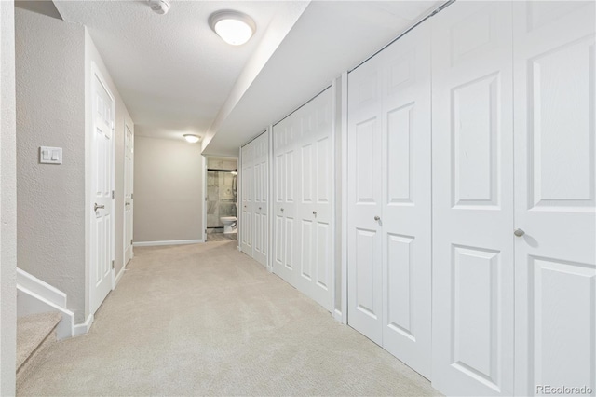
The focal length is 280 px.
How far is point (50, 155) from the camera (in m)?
1.97
